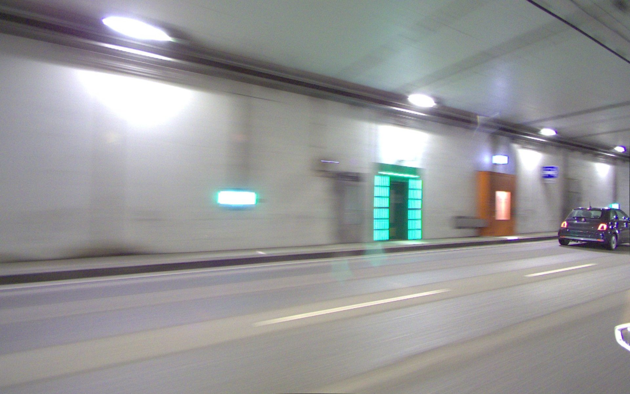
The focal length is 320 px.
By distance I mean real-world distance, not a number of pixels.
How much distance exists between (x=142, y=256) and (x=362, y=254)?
5.47 meters

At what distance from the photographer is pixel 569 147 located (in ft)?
59.4

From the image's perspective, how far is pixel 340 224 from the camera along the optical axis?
1022 centimetres

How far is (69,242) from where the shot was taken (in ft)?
22.2

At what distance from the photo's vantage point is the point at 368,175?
1094cm

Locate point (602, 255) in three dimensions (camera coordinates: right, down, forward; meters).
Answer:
(8.49, 1.60, 9.62)

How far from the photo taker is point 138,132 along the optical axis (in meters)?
7.43

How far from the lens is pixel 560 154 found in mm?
17948

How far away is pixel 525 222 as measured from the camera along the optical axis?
15918 millimetres

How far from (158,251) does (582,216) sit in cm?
1346

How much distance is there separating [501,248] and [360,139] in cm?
581

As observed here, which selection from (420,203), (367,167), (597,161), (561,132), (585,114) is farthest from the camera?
(597,161)

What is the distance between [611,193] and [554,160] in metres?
7.69

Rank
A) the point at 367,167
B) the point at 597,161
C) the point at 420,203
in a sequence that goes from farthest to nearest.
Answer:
1. the point at 597,161
2. the point at 420,203
3. the point at 367,167

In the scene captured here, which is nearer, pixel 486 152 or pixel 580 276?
pixel 580 276

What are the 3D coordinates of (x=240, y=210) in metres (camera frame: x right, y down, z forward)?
(-2.06, 0.29, 8.68)

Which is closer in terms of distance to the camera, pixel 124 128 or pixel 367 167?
pixel 124 128

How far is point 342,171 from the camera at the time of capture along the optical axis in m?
10.1

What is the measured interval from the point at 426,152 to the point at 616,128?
35.5 feet

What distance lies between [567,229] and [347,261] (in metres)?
8.76

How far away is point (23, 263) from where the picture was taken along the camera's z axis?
632cm

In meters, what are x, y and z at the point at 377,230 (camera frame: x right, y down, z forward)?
(2.07, 1.04, 11.04)

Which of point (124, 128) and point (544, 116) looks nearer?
point (124, 128)
